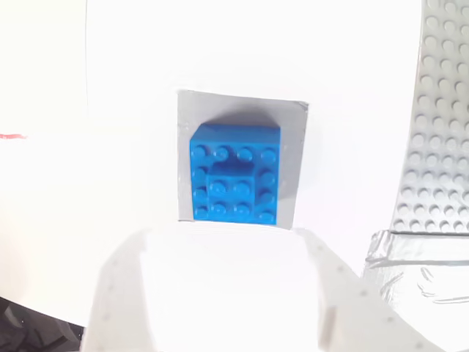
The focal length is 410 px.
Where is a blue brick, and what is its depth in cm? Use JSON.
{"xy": [236, 174], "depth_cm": 13.7}
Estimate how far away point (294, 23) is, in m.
0.141
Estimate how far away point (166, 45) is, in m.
0.148
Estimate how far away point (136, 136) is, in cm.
16.4
